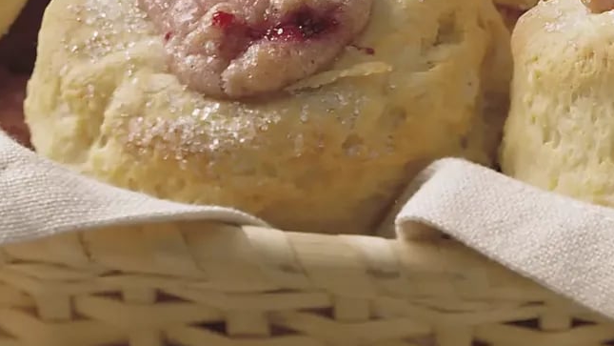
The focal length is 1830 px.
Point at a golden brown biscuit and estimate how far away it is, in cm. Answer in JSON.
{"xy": [272, 52], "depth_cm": 27.9}
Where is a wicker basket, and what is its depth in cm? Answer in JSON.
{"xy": [207, 313], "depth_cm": 25.7}
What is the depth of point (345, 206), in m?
0.278
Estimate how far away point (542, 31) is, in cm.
28.4
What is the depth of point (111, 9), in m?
0.301
